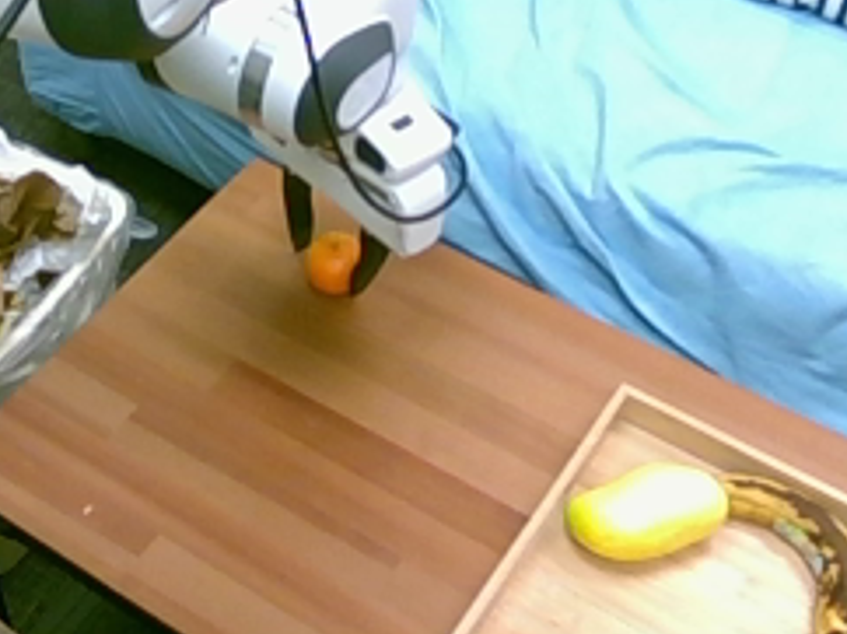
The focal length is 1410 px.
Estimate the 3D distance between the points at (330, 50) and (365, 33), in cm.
3.4
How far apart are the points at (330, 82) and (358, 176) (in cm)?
18.9
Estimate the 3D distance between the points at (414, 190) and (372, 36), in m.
0.154
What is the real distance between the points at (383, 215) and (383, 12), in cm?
19.3
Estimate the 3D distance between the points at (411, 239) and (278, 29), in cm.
22.8
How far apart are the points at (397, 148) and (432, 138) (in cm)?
3.2
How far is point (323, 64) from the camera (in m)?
0.949
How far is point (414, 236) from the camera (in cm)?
110.4
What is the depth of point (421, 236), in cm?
111.0
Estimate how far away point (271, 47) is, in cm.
96.1
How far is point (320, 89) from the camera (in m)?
0.949
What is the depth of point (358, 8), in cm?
96.9
